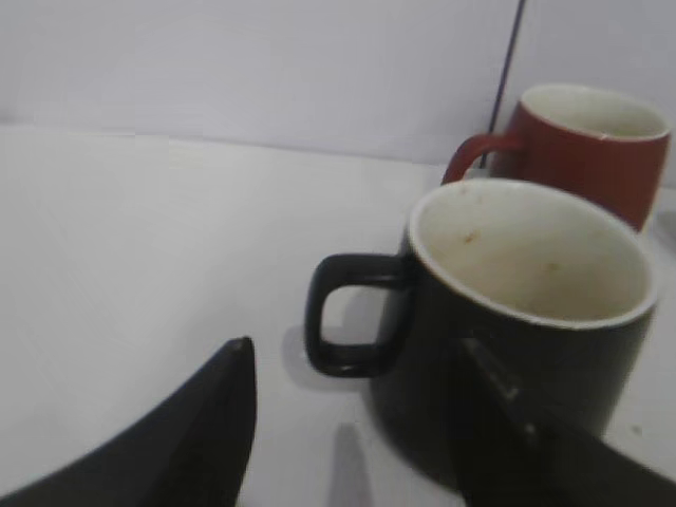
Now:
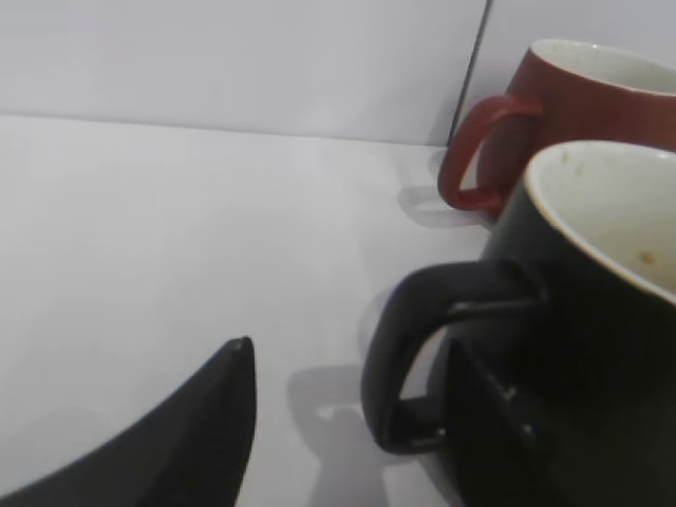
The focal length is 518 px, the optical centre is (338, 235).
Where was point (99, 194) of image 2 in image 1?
[189, 195]
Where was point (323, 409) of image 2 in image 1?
[300, 351]
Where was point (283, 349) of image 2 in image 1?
[285, 311]
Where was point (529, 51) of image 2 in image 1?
[519, 99]
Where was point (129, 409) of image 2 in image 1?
[177, 334]
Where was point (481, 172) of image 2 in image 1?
hidden
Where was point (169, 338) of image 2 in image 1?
[212, 295]
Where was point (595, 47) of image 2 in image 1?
[596, 90]
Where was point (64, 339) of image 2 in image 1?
[148, 288]
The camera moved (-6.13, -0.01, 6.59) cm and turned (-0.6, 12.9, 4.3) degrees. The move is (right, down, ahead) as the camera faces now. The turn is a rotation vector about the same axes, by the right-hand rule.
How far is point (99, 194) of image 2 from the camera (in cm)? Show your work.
Same point in image 1: (189, 195)
Lens distortion: small
Without the rotation = (189, 195) rotated by (0.6, -12.9, -4.3) degrees = (48, 202)
Parallax in x = 48 − 99 = -51 px
Pixels from centre = 48 − 338 = -290 px
Depth = (focal length × move right − pixels from centre × move ahead) ÷ parallax = (518 × (-6.13) − (-290) × 6.59) ÷ (-51) = (-3175.34 − (-1911.1)) ÷ (-51) = -1264.24 ÷ (-51) = 24.8 cm
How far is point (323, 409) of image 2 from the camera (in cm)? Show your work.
Same point in image 1: (300, 351)
Lens distortion: small
Without the rotation = (300, 351) rotated by (0.6, -12.9, -4.3) degrees = (188, 357)
Parallax in x = 188 − 323 = -135 px
Pixels from centre = 188 − 338 = -150 px
Depth = (focal length × move right − pixels from centre × move ahead) ÷ parallax = (518 × (-6.13) − (-150) × 6.59) ÷ (-135) = (-3175.34 − (-988.5)) ÷ (-135) = -2186.84 ÷ (-135) = 16.2 cm
